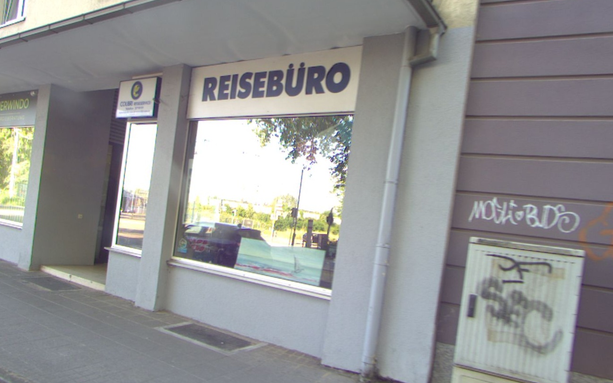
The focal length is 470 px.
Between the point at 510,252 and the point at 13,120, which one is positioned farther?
the point at 13,120

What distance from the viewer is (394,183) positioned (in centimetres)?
425

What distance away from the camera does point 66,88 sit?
815 cm

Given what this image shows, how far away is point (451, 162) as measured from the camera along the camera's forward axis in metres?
4.12

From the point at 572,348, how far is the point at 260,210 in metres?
7.13

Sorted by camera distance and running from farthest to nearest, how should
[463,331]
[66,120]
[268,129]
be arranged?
[66,120] > [268,129] > [463,331]

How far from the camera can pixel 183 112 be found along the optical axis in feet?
20.2

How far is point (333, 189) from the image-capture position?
10579 mm

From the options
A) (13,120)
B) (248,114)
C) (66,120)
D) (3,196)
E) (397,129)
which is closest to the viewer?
(397,129)

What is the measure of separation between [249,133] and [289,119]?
2172mm

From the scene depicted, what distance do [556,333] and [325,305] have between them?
2.10 meters

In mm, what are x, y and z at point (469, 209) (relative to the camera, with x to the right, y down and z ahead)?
(1380, 159, 4083)

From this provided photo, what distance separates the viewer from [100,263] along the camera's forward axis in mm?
9075

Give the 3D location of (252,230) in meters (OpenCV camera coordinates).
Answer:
(-1.17, 0.81, 9.92)

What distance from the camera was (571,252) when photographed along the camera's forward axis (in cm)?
345

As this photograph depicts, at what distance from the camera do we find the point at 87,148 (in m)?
8.57

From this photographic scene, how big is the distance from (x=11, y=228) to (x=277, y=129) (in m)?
5.70

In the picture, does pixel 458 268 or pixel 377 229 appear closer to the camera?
pixel 458 268

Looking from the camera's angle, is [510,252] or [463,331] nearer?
[510,252]

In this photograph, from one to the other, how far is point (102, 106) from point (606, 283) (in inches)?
328

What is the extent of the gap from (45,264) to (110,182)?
205cm

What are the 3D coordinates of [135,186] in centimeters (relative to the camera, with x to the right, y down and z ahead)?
(-251, -7, 672)

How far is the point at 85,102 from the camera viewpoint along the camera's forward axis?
8517 mm
